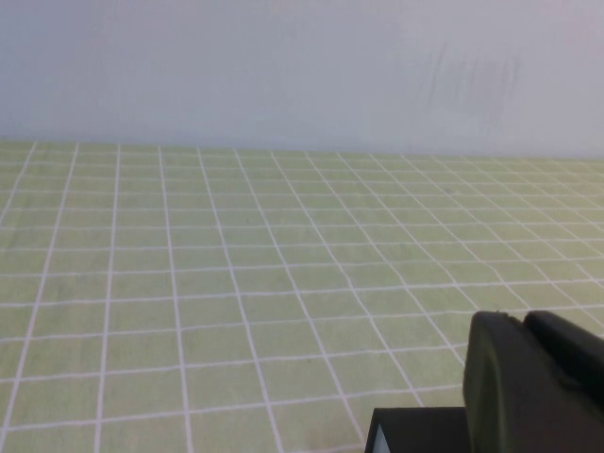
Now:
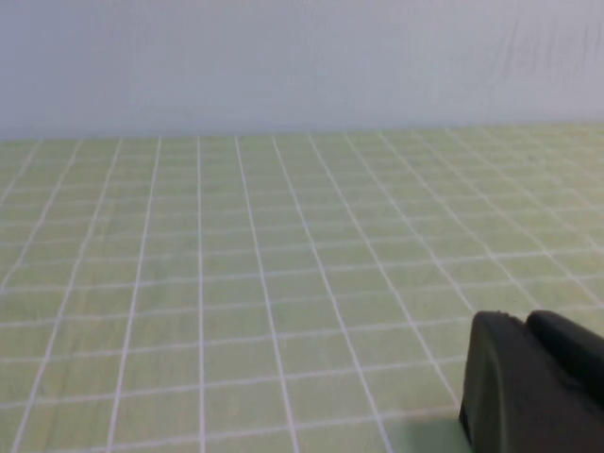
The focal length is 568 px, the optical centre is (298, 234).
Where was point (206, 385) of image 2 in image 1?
[103, 420]
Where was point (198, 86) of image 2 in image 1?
[121, 93]
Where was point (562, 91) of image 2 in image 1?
[480, 125]
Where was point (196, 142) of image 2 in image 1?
[117, 150]
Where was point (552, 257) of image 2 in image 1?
[462, 290]
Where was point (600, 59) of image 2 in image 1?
[517, 98]
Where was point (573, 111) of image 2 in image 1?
[489, 146]
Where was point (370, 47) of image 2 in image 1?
[300, 69]
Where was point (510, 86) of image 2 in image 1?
[432, 117]
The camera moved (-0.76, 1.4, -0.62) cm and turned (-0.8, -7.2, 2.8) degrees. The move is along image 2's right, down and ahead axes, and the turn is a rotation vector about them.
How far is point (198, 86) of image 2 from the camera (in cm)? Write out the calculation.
Match in image 1: (121, 93)
Lens distortion: small
Corrected for the turn = (121, 93) rotated by (0.8, 7.2, -2.8) degrees = (190, 96)
Shift in y = 96 - 86 = 10 px
Pixels from centre = 96 - 234 = -138 px
Depth = (focal length * move down - pixels from centre * move ahead) / shift = (568 * 1.4 - (-138) * (-0.62)) / 10 = (795.2 - 85.56) / 10 = 709.64 / 10 = 71.0 cm
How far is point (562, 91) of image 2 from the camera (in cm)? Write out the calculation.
Match in image 1: (480, 125)
Lens distortion: small
Corrected for the turn = (480, 125) rotated by (0.8, 7.2, -2.8) degrees = (557, 100)
Shift in y = 100 - 91 = 9 px, too small to triangulate
Depth by eye: about 79.2 cm
